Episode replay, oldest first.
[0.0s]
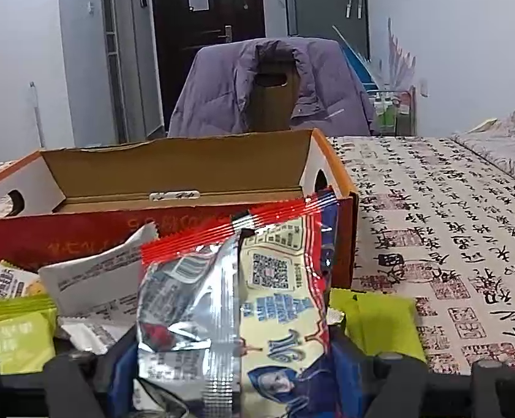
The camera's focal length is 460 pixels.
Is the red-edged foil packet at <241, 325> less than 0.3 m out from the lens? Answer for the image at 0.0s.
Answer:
Yes
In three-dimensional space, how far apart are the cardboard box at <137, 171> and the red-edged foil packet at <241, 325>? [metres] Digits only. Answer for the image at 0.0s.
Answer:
0.4
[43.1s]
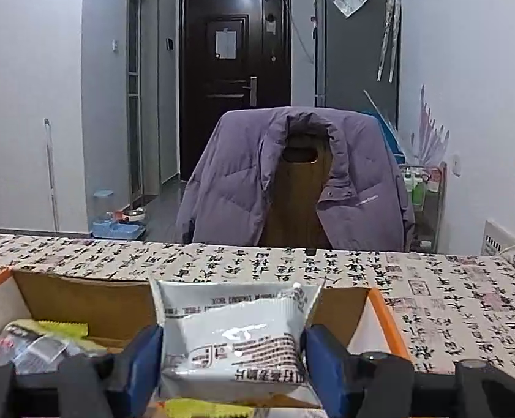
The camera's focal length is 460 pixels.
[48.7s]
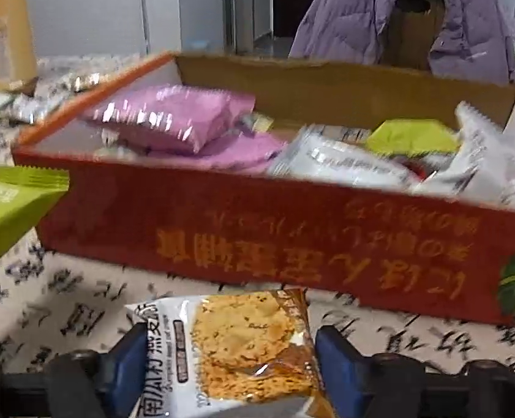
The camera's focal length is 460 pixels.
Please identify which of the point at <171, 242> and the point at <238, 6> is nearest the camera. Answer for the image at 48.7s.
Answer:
point at <171, 242>
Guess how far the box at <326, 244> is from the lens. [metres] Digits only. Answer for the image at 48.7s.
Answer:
0.2
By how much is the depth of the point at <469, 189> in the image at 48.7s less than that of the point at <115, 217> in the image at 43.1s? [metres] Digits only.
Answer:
2.8
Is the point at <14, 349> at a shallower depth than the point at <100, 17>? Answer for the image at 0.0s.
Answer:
Yes
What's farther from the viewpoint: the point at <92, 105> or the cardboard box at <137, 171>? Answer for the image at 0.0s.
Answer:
point at <92, 105>
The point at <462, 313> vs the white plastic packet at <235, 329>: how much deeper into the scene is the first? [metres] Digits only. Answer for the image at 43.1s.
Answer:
0.3
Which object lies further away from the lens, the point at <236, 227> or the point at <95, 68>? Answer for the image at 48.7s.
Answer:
point at <95, 68>
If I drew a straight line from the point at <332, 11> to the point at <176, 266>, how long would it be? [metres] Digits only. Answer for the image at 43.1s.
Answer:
2.7
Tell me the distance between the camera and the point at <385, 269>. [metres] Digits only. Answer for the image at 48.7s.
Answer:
0.2
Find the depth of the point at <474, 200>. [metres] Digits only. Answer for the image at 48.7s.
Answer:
0.2
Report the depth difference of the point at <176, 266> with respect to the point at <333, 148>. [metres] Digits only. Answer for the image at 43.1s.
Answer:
-0.5
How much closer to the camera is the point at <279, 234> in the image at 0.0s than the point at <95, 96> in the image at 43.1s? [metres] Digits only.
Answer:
2.6
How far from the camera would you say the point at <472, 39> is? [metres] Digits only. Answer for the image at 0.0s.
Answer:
1.3
